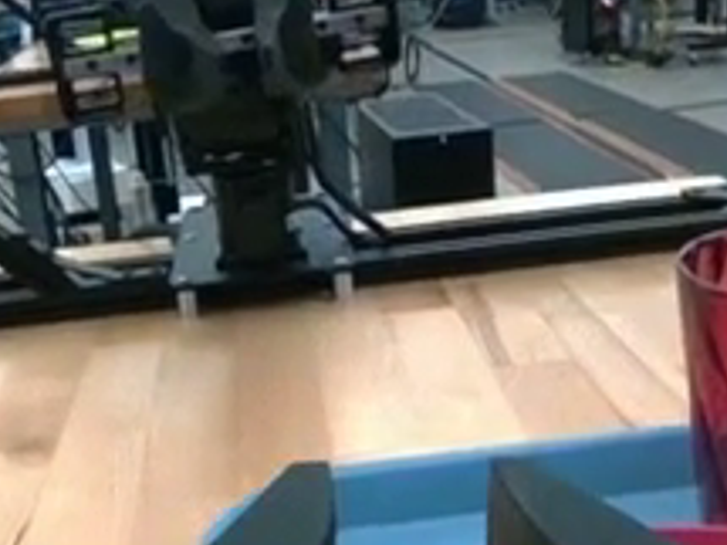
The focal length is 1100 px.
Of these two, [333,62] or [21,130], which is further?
[21,130]

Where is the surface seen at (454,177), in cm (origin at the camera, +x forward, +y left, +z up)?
(246.1, -19.8, 20.8)

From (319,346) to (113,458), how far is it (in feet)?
0.53

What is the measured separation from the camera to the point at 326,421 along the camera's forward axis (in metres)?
0.55

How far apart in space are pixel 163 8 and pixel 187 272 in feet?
0.73

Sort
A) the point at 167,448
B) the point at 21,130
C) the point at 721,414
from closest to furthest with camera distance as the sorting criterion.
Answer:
1. the point at 721,414
2. the point at 167,448
3. the point at 21,130

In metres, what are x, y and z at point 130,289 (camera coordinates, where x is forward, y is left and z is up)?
(0.738, 0.159, -0.012)

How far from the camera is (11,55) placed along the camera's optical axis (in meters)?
2.48

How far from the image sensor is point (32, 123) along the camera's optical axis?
1909 millimetres

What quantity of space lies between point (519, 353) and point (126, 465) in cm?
22.6

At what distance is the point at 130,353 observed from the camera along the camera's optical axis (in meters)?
0.67

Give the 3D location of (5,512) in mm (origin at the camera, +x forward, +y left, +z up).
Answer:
(488, 164, -110)

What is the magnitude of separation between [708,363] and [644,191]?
516 mm

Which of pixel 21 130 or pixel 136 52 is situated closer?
pixel 136 52

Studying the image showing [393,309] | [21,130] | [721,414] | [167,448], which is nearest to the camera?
[721,414]

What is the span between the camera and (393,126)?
2.51 meters

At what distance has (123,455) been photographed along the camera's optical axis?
1.754 ft

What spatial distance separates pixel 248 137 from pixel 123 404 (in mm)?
184

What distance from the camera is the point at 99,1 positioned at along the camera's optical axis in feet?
1.90

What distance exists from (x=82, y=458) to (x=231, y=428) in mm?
76

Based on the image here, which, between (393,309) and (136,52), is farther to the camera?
(393,309)

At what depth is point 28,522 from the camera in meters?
0.48

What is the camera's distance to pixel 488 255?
2.469 feet
